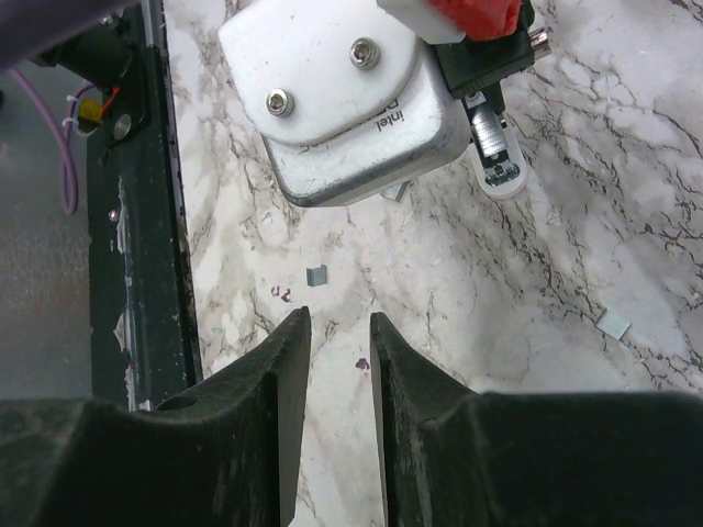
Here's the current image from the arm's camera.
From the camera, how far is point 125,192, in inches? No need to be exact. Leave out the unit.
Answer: 17
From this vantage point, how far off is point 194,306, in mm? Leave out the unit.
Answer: 360
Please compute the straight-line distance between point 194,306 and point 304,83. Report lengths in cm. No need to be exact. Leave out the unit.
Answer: 31
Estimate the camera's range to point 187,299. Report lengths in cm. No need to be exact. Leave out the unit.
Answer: 38
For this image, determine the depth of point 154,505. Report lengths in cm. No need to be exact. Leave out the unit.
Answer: 4
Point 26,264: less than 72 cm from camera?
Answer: Yes.
